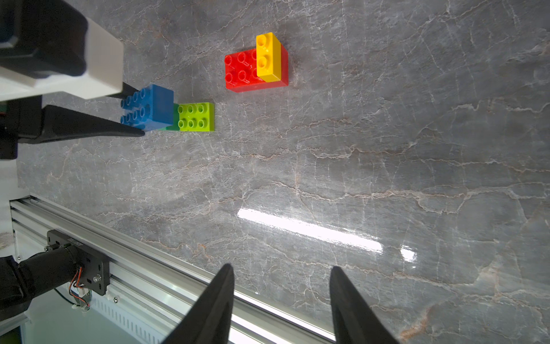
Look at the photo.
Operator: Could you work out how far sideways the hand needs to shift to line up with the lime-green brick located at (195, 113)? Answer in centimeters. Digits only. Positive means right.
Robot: -10.2
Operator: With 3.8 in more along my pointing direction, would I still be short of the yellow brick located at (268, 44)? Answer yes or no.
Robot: yes
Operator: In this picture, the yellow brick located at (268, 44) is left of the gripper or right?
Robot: left
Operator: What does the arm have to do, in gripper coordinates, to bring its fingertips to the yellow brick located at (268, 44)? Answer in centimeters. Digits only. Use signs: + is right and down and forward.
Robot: [-1.1, -10.1, 12.6]
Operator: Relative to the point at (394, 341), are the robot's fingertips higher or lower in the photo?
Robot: higher
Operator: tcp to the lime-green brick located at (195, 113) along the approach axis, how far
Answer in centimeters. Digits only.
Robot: 17.2
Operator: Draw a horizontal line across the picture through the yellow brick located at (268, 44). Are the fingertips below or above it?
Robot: below
